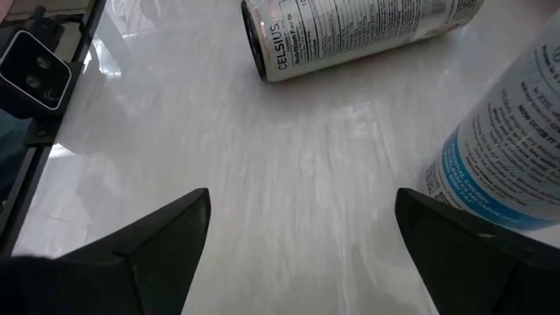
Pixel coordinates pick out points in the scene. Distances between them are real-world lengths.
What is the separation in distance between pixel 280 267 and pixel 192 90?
5.83 inches

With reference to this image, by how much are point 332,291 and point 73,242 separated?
15.8 cm

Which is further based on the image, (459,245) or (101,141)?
(101,141)

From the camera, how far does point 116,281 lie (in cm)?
5.3

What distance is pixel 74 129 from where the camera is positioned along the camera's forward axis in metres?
0.215

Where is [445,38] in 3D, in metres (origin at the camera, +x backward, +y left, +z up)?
(-0.226, -0.134, 0.096)

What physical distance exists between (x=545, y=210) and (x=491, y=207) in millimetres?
18

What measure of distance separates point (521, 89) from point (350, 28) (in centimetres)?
10.8

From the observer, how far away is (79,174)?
0.643 ft

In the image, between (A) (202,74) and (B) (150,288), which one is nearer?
(B) (150,288)

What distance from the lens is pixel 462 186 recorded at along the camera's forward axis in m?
0.129

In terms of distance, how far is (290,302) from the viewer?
0.148 m

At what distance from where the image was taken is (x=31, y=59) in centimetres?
19.2

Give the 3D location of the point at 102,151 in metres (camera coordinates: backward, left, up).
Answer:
(-0.203, 0.127, 0.004)

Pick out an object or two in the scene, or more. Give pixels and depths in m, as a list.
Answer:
- blue-labelled can (502, 166): 0.105 m

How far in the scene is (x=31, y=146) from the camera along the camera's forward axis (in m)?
0.207

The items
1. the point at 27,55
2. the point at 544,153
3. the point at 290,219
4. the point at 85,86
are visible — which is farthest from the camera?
the point at 85,86

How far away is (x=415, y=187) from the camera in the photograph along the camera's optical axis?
17.1 centimetres
